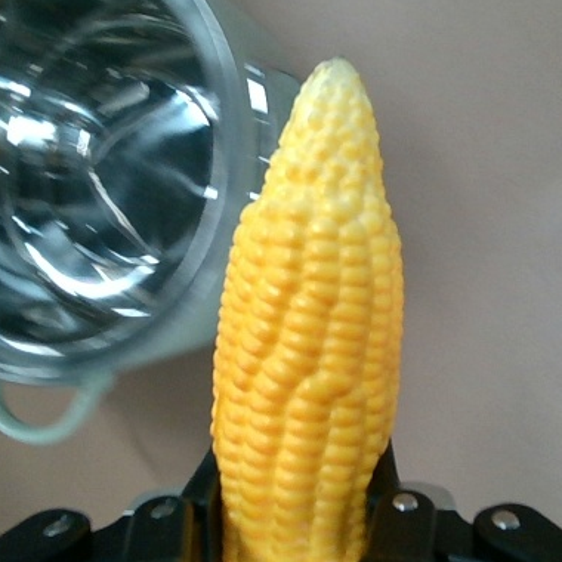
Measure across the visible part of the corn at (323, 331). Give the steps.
True size ≈ 4.0 cm
Edges: (219, 326), (399, 335)
Size in the image = √((399 - 219)² + (335 - 326)²) = 180 px
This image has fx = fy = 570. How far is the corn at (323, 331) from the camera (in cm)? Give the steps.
Distance from the camera = focal length × true size / size in the image = 570 × 4.0 / 180 = 12.7 cm
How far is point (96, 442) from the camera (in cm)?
43.2
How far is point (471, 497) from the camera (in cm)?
36.6
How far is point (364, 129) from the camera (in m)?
0.125
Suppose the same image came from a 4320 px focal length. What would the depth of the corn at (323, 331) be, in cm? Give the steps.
Distance from the camera = focal length × true size / size in the image = 4320 × 4.0 / 180 = 96.0 cm
